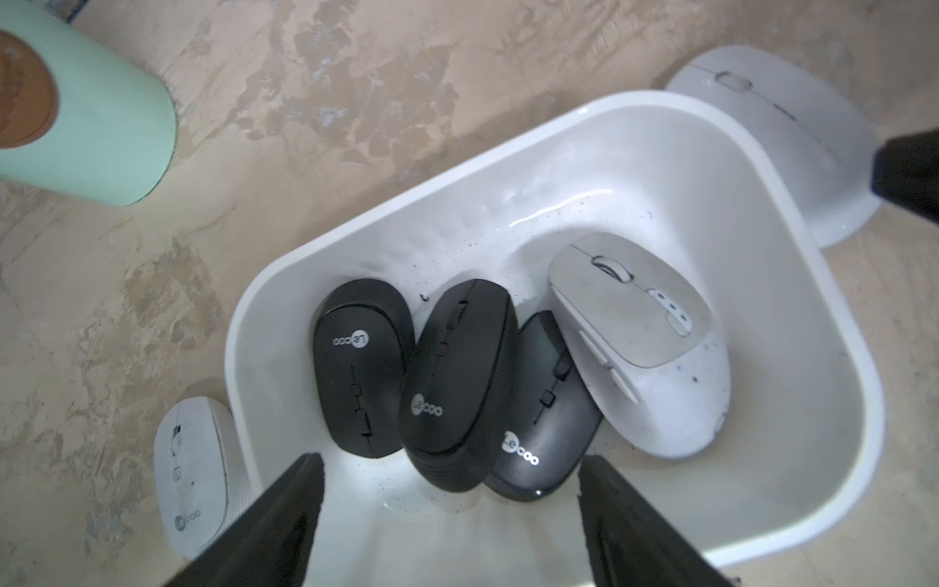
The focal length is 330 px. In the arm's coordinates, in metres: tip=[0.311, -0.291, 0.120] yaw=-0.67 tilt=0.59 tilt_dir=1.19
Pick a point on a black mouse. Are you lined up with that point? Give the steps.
Black mouse: at (461, 370)
Going straight down, the gripper lands at: (476, 419)
Error right in the image: about -0.009 m
Error up in the image: about 0.019 m
Image right, in the arm's axes = (cos(yaw), sin(yaw)) = (cos(-0.67), sin(-0.67)) = (0.784, -0.621)
Image up, in the arm's axes = (-sin(yaw), cos(yaw)) = (0.621, 0.784)
Move = error right * image right + error up * image up = -0.009 * (0.784, -0.621) + 0.019 * (0.621, 0.784) = (0.005, 0.020) m
New position = tip + move = (0.311, -0.291) + (0.005, 0.020) = (0.316, -0.271) m
Distance to move = sqrt(0.005^2 + 0.020^2) = 0.021 m
Lined up (within 0.02 m)? 0.021 >= 0.02, so no
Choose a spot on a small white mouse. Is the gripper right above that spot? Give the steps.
Small white mouse: at (643, 339)
Going straight down, the gripper lands at: (476, 419)
Error right in the image: about 0.069 m
Error up in the image: about 0.033 m
Image right, in the arm's axes = (cos(yaw), sin(yaw)) = (cos(-0.67), sin(-0.67)) = (0.784, -0.621)
Image up, in the arm's axes = (-sin(yaw), cos(yaw)) = (0.621, 0.784)
Move = error right * image right + error up * image up = 0.069 * (0.784, -0.621) + 0.033 * (0.621, 0.784) = (0.075, -0.017) m
New position = tip + move = (0.311, -0.291) + (0.075, -0.017) = (0.386, -0.308) m
Distance to move = sqrt(0.075^2 + (-0.017)^2) = 0.077 m
Lined up (within 0.02 m)? 0.077 >= 0.02, so no
